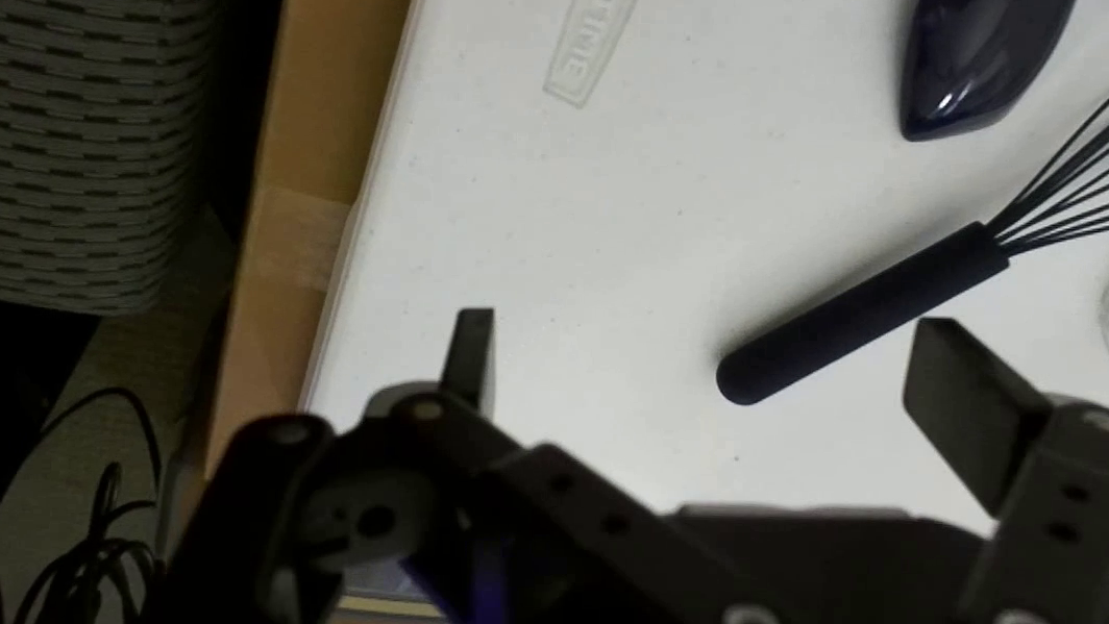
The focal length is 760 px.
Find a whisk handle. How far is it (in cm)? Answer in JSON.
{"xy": [963, 260], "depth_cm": 31.2}
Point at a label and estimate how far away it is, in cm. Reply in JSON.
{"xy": [578, 54], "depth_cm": 25.2}
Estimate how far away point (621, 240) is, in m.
0.30
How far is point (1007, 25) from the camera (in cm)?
24.8
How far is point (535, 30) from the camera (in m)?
0.24
